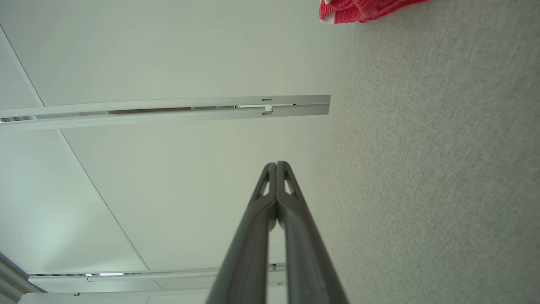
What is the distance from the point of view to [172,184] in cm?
90.5

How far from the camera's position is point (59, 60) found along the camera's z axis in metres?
0.63

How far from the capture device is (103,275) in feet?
4.15

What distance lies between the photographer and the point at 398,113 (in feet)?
0.64

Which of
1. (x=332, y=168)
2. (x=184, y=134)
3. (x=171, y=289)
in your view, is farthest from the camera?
(x=171, y=289)

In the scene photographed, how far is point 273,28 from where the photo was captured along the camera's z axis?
0.60m

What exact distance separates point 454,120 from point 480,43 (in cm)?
4.8

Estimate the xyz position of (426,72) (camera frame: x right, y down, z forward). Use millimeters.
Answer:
(123, -61, 160)

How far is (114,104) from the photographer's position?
2.296 ft

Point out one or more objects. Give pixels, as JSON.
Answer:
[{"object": "garment", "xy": [358, 9]}]

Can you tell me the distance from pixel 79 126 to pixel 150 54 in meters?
0.40

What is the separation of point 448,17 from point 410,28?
39mm

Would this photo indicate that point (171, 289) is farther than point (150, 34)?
Yes

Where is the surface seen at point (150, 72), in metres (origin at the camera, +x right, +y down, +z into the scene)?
(-0.380, -0.250, 0.661)

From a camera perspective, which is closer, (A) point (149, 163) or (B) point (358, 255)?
(B) point (358, 255)

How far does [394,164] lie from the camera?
8.02 inches

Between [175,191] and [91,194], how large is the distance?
1.210ft

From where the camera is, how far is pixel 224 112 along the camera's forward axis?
74.2cm
